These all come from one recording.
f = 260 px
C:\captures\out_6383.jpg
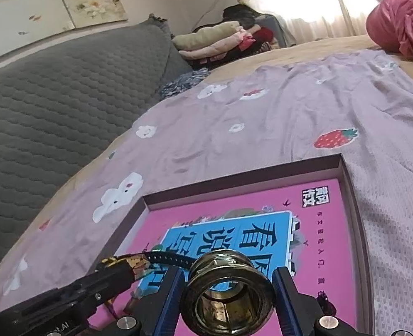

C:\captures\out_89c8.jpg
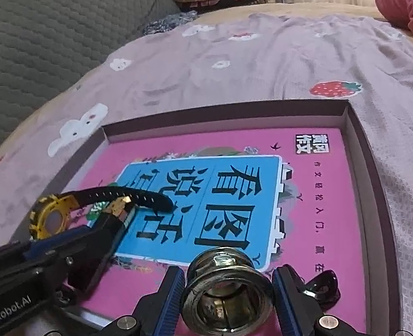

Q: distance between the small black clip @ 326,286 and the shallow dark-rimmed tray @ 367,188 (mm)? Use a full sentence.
From the small black clip @ 326,286 to the shallow dark-rimmed tray @ 367,188 it is 81 mm.
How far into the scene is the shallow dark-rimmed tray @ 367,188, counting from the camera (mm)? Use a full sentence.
The camera's distance to the shallow dark-rimmed tray @ 367,188 comes out to 148 mm.
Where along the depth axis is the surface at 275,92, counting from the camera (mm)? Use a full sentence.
The camera sees the surface at 275,92 at a depth of 332 mm.
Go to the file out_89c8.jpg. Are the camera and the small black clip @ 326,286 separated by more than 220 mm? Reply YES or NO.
NO.
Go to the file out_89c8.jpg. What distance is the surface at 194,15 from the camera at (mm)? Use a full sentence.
Measured from the camera, the surface at 194,15 is 1375 mm away.
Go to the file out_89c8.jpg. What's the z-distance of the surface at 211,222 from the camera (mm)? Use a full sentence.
The camera sees the surface at 211,222 at a depth of 182 mm.
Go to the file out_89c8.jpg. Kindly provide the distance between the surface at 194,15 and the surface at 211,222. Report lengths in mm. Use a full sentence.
From the surface at 194,15 to the surface at 211,222 it is 1544 mm.
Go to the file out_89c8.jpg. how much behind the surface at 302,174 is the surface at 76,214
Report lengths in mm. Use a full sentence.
Behind the surface at 302,174, at a greater camera distance, sits the surface at 76,214, by 43 mm.
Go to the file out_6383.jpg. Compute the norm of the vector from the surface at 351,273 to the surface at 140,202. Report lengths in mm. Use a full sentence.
The surface at 351,273 and the surface at 140,202 sit about 319 mm from each other.
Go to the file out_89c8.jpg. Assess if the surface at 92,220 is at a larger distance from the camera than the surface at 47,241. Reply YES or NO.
YES.
